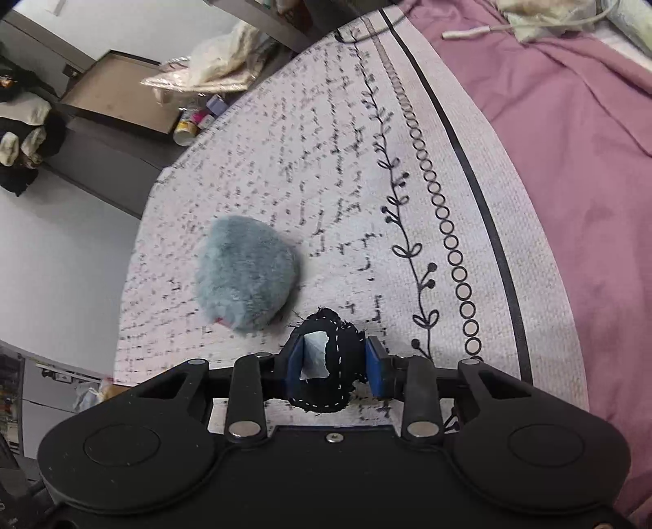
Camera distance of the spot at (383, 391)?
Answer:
around 9.5 cm
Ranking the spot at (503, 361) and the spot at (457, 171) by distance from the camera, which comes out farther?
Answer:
the spot at (457, 171)
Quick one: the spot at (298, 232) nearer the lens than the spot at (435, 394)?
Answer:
no
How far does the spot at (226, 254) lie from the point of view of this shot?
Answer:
around 20.1 cm
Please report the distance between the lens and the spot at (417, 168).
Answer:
around 21.5 cm
